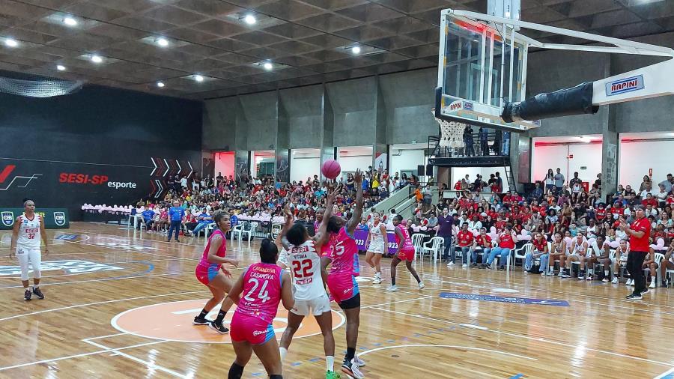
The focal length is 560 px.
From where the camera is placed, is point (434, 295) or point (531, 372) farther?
point (434, 295)

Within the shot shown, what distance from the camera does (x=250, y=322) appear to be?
170 inches

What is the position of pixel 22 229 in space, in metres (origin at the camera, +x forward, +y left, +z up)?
(9.48, 5.30, -0.67)

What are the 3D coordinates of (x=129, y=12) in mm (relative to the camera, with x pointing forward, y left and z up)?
(18344, 6746, 5770)

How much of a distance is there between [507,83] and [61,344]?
7710mm

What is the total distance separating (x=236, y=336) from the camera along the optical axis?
4.35m

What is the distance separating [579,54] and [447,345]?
657 inches

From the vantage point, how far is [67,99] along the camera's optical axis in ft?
101

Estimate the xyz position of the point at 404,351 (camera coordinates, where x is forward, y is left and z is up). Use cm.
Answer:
(684, -81, -197)

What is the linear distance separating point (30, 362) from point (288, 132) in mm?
26413

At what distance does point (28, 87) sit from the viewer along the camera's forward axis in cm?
2914

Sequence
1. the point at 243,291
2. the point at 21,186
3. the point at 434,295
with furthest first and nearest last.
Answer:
the point at 21,186, the point at 434,295, the point at 243,291

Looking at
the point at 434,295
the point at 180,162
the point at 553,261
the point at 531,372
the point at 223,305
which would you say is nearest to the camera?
the point at 531,372

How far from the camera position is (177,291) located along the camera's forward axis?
10852 mm

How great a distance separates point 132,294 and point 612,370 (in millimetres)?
7956

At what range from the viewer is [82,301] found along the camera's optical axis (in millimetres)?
9555

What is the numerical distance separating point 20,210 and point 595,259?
24.8 m

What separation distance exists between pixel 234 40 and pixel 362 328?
51.9 ft

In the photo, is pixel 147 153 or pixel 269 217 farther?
pixel 147 153

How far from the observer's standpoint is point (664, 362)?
6.68 meters

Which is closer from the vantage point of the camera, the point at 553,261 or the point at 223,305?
the point at 223,305

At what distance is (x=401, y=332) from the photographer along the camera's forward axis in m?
7.83

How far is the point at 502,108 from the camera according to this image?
8.52 metres
